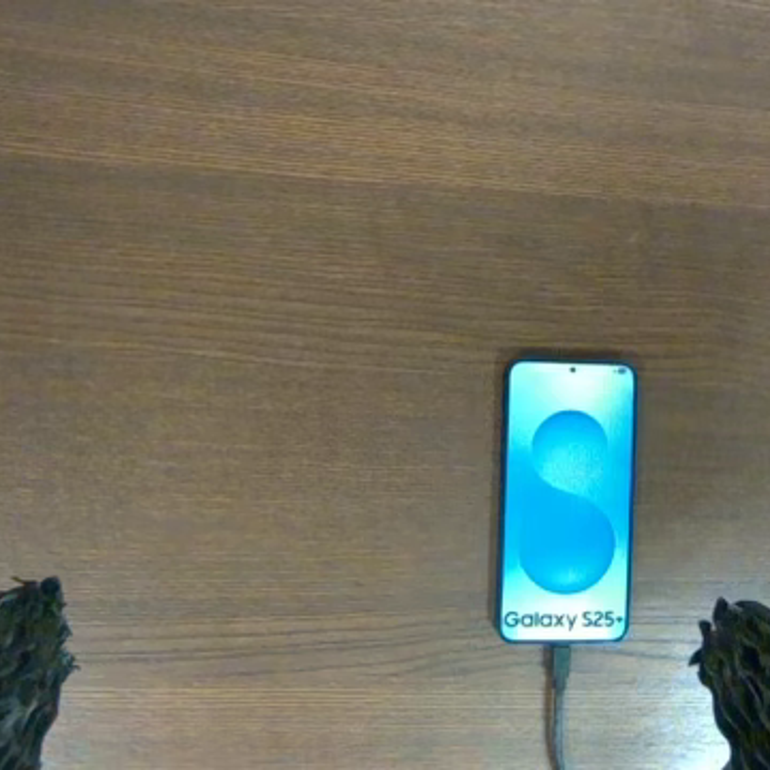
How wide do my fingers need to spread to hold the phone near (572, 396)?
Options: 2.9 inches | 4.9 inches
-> 2.9 inches
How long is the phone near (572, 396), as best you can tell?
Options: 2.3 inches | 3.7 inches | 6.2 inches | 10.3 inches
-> 6.2 inches
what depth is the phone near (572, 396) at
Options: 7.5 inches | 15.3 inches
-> 15.3 inches
